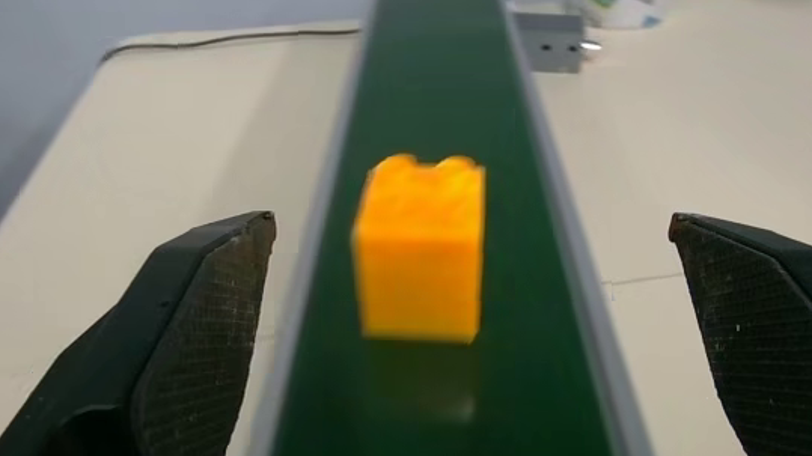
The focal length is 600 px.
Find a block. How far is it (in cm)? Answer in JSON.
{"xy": [421, 247], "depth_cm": 14.6}
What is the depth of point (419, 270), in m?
0.150
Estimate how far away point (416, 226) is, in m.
0.147
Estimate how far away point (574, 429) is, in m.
0.141
